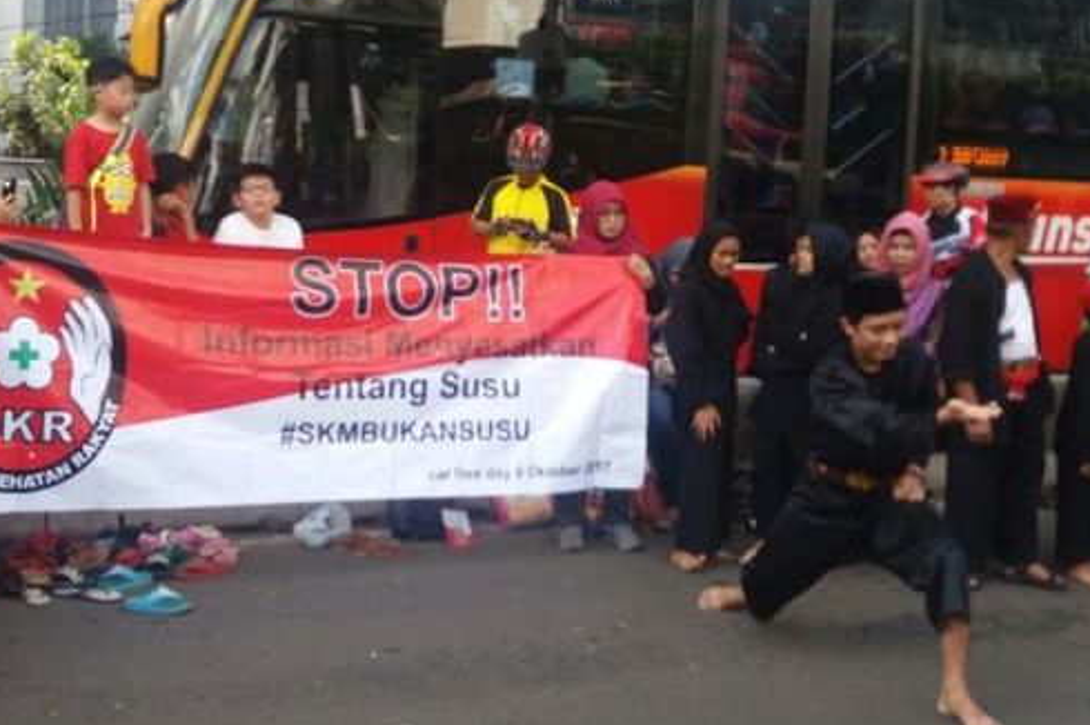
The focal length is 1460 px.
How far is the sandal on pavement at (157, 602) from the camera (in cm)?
568.8
